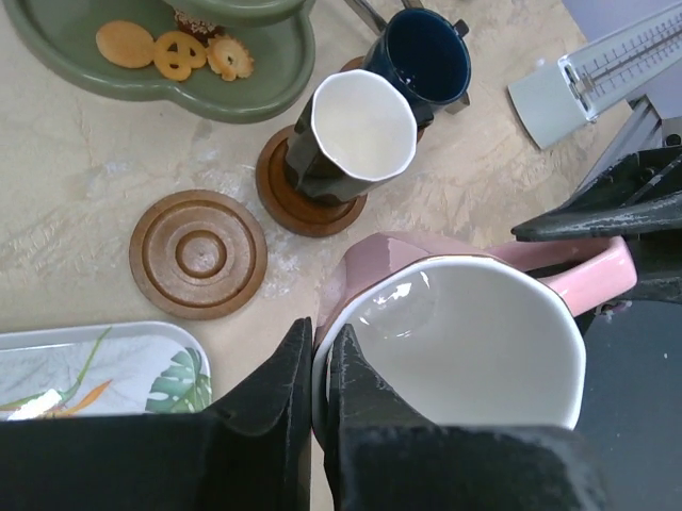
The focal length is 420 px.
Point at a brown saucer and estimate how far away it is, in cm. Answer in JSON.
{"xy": [197, 254], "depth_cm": 35.0}
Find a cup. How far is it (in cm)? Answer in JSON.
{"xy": [352, 143], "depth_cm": 30.7}
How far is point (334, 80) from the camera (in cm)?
28.7
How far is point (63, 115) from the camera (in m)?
0.324
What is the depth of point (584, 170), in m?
0.561
